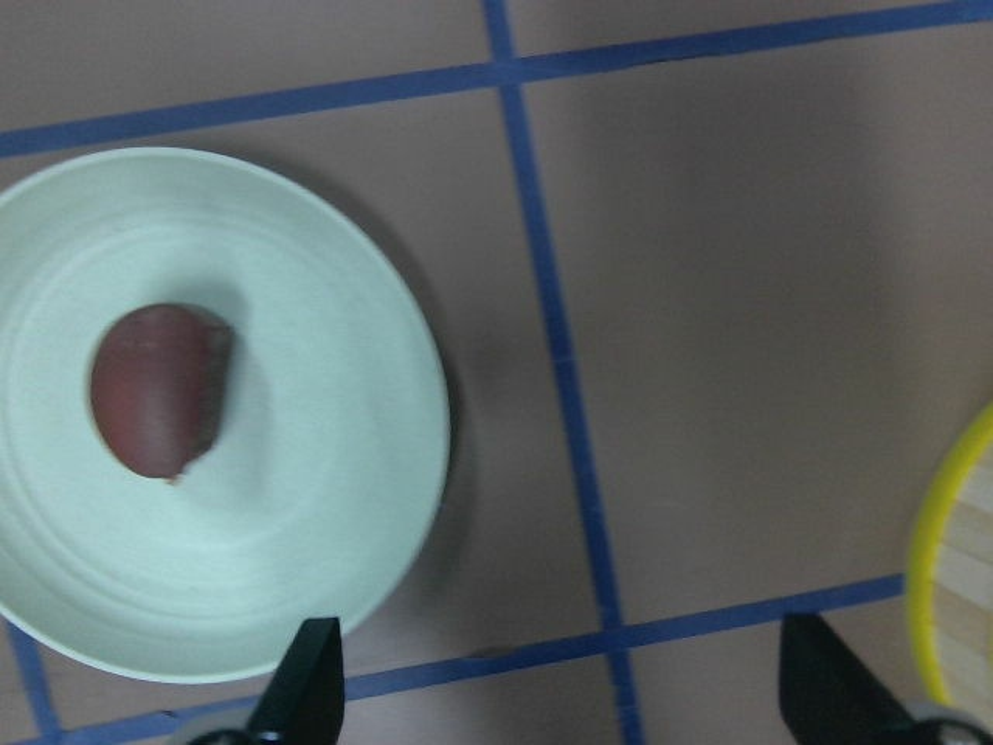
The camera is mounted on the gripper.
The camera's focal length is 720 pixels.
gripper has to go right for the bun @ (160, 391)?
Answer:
No
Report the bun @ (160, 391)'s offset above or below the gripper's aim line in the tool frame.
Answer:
Up by 4.1 centimeters
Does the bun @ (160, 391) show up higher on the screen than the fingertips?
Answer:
Yes
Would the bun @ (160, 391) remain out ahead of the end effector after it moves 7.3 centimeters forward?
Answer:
Yes
